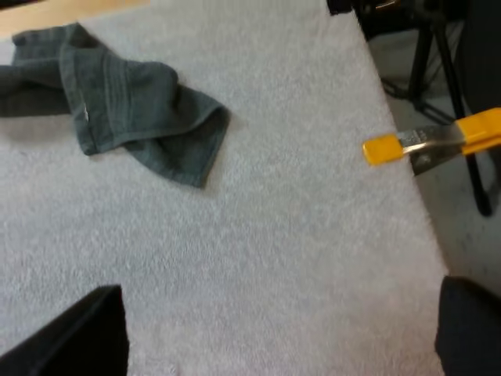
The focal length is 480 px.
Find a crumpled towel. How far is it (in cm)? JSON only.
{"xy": [118, 102], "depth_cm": 47.9}
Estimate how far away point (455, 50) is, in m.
1.057
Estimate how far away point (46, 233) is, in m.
0.455
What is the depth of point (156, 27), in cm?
54.0
